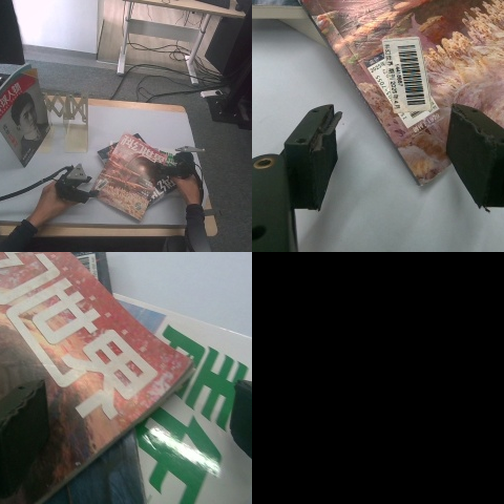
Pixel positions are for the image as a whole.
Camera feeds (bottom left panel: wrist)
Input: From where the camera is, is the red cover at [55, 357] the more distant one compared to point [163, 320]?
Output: no
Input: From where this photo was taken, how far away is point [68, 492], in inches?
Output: around 3.7 inches
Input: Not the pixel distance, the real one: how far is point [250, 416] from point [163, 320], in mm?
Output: around 85 millimeters
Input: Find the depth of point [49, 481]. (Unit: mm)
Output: around 90 millimeters
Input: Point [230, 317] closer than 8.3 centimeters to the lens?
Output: no
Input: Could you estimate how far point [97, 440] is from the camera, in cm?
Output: around 10.0 centimeters
